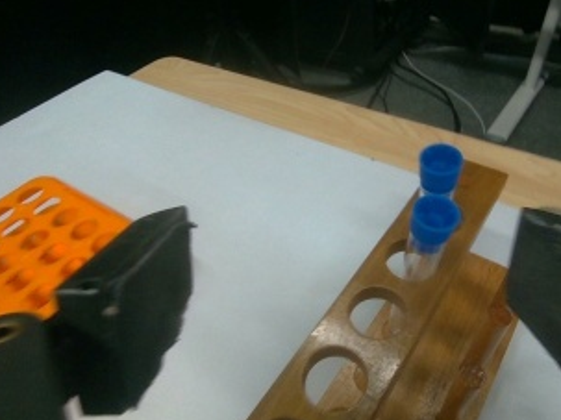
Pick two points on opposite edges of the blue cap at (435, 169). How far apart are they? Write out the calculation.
Physical size ≈ 1.4 cm
Endpoints: (421, 169), (460, 169)
Size in pixels = 460 − 421 = 39 px
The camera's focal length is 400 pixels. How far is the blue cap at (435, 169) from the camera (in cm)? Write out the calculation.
Distance from the camera = focal length × physical size / size in pixels = 400 × 1.4 / 39 = 14.4 cm
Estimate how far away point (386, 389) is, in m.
0.137
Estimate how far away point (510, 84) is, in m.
1.583
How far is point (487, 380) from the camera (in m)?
0.202
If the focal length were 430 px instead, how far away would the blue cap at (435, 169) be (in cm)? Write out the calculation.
Distance from the camera = focal length × physical size / size in pixels = 430 × 1.4 / 39 = 15.4 cm
